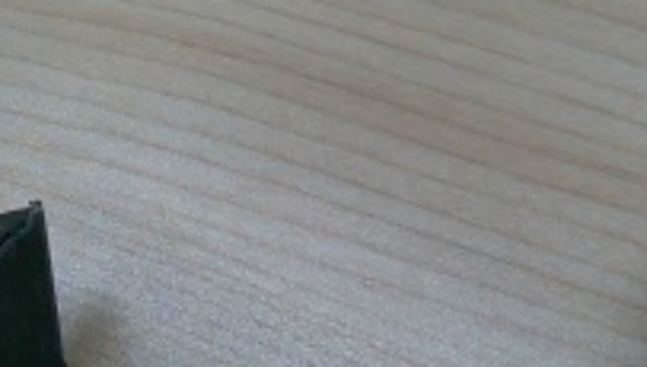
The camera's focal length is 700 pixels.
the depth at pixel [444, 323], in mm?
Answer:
100
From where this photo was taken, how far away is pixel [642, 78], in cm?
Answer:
12.0
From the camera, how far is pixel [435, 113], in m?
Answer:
0.117
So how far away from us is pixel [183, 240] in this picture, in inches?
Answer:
4.2
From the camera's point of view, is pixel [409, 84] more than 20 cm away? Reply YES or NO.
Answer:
NO.
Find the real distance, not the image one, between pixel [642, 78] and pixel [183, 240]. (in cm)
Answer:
8.3
